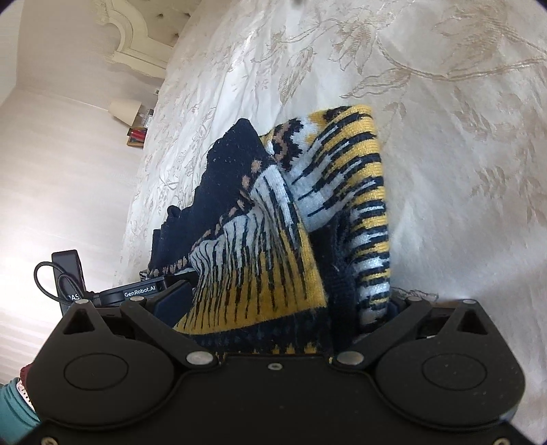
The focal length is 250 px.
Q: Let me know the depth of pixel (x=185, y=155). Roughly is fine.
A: About 40 centimeters
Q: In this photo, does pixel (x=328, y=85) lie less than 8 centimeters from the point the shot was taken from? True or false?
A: False
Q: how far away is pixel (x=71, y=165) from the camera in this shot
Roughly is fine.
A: About 123 centimeters
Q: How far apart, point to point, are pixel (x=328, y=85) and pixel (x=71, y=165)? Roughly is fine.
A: About 179 centimeters
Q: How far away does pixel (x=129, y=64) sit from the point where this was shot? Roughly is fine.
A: About 117 centimeters
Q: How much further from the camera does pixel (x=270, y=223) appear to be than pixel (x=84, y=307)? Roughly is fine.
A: About 9 centimeters
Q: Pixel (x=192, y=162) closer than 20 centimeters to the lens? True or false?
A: False
